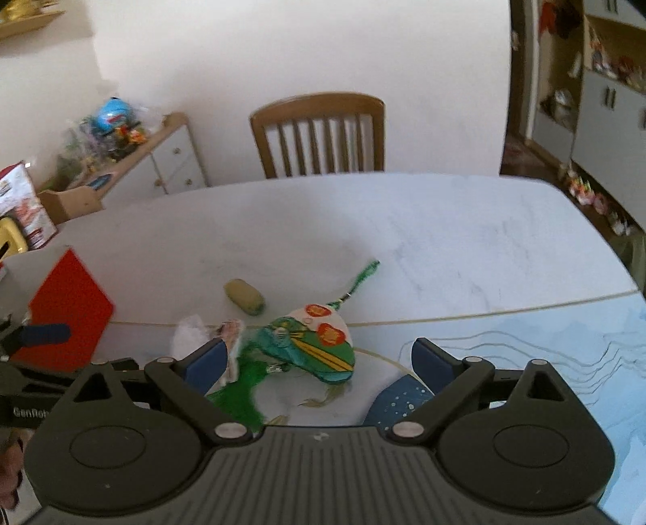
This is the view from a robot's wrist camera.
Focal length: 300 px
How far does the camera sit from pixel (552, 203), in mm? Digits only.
367
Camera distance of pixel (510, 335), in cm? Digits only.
23.6
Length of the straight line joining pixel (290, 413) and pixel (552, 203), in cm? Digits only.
47.4
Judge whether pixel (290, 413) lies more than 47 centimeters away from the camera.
nope
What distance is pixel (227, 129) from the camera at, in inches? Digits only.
41.4
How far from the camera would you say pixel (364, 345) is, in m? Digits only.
0.257
